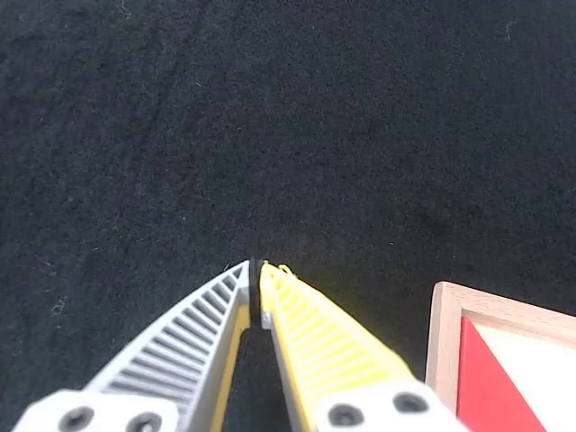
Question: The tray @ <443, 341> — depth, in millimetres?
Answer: around 174 mm

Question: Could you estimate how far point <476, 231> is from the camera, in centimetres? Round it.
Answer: around 20 cm

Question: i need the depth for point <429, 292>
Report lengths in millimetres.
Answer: around 189 mm

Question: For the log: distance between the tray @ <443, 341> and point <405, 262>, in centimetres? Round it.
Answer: around 4 cm

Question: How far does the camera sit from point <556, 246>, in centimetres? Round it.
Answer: around 21 cm

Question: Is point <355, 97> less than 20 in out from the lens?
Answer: yes

